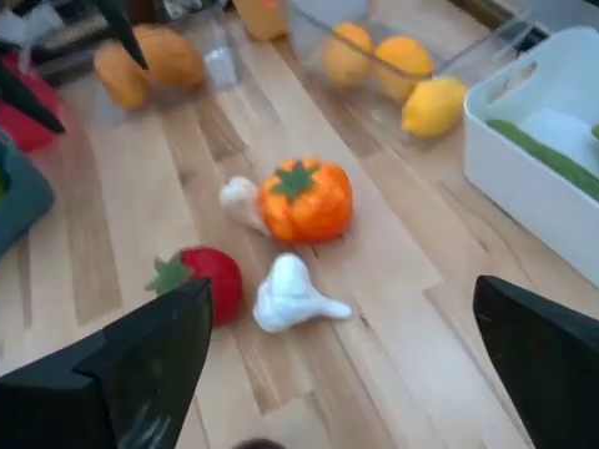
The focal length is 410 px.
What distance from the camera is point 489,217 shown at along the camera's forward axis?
1.148ft

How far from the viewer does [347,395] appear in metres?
0.298

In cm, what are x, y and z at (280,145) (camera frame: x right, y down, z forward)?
(-2.1, -8.7, 44.8)

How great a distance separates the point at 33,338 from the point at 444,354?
0.368 metres

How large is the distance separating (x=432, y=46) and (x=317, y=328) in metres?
0.364

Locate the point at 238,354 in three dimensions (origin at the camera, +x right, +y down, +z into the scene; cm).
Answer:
(-4.9, 10.7, 33.2)

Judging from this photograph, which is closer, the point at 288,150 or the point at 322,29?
the point at 322,29

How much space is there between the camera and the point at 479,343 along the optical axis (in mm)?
297

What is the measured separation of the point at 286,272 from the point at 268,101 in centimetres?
26.3

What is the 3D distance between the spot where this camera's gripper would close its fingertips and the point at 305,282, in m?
0.201

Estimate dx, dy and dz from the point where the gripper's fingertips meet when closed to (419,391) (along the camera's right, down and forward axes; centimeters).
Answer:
(7.4, 10.1, 18.0)

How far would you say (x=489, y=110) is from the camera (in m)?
0.349

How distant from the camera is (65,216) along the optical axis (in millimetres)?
458

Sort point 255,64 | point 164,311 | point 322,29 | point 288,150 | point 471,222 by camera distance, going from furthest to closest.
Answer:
point 255,64 > point 288,150 > point 322,29 > point 471,222 > point 164,311

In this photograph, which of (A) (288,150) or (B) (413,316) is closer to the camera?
(B) (413,316)

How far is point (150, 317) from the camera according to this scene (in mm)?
81

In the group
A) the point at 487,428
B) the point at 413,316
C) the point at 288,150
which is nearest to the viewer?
the point at 487,428

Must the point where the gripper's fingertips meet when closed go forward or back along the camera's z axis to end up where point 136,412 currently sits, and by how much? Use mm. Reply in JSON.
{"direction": "back", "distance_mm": 40}

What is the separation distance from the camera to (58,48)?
1.843 feet

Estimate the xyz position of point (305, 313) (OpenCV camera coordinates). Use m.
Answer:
(0.004, 0.067, 0.304)

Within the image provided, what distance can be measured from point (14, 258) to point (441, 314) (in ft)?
1.439

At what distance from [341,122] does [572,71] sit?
0.218 meters

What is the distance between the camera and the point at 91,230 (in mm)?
439

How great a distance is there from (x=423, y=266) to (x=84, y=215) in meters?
0.365

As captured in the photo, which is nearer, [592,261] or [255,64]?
[592,261]

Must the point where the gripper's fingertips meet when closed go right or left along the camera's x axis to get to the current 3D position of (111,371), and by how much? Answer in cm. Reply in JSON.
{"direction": "left", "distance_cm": 4.1}

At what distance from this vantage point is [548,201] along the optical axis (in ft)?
0.946
